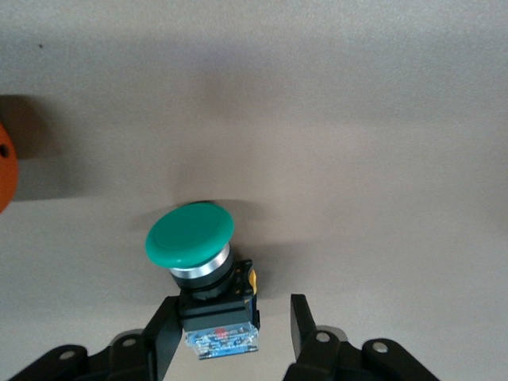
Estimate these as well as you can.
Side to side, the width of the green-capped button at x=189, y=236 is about 4 cm.
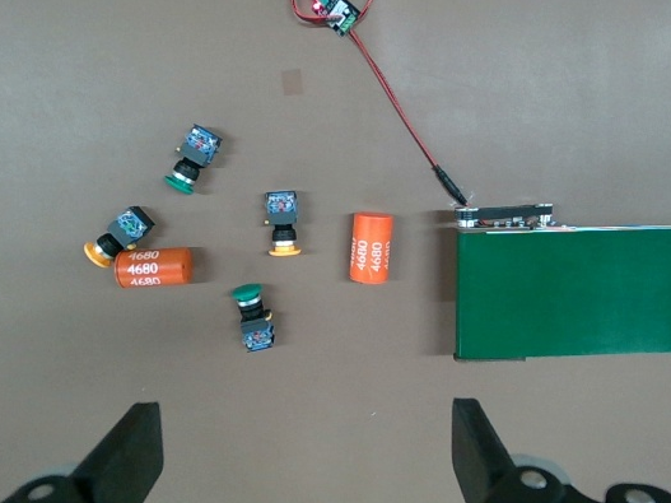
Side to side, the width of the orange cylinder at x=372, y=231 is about 5 cm.
